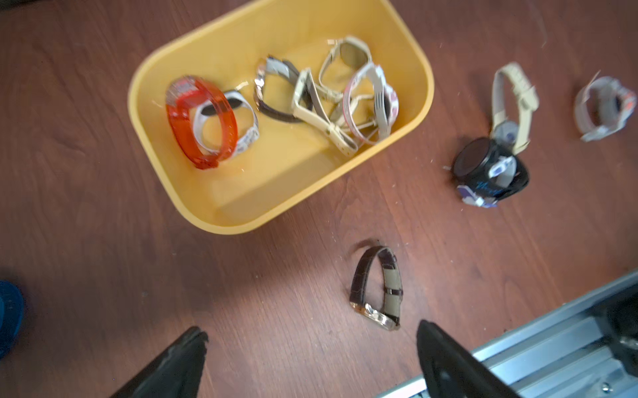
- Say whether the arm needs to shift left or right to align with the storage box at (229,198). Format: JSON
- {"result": "left"}
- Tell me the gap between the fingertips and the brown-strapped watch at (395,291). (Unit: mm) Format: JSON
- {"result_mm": 155}
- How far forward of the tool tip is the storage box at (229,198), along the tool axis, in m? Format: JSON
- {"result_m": 0.151}
